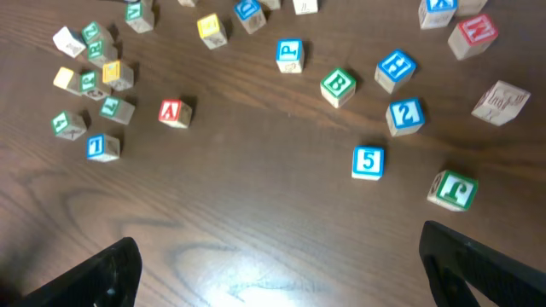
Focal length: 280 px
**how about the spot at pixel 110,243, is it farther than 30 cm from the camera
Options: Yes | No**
Yes

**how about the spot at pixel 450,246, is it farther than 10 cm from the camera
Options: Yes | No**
No

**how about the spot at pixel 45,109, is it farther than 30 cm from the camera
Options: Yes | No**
Yes

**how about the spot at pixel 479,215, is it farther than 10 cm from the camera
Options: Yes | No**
Yes

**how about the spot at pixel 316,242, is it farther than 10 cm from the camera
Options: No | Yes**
Yes

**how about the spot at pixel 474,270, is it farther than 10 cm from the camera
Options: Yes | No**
No

